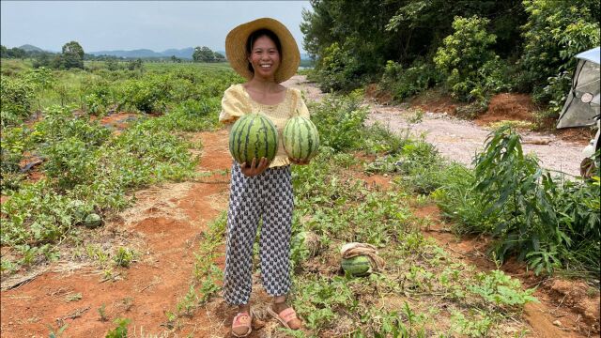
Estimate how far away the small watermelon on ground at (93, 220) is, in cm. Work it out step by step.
Edges: (83, 221), (103, 221)
Real size ≈ 21.3 cm
Apparent size = 103 − 83 = 20 px
Focal length ≈ 410 px
Depth = focal length × real size / apparent size = 410 × 21.3 / 20 = 436.6 cm
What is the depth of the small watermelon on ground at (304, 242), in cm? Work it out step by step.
Edges: (291, 243), (321, 243)
Real size ≈ 27.5 cm
Apparent size = 321 − 291 = 30 px
Depth = focal length × real size / apparent size = 410 × 27.5 / 30 = 375.8 cm
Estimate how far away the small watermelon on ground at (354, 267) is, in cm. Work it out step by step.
Edges: (340, 265), (372, 265)
Real size ≈ 26.0 cm
Apparent size = 372 − 340 = 32 px
Depth = focal length × real size / apparent size = 410 × 26.0 / 32 = 333.1 cm
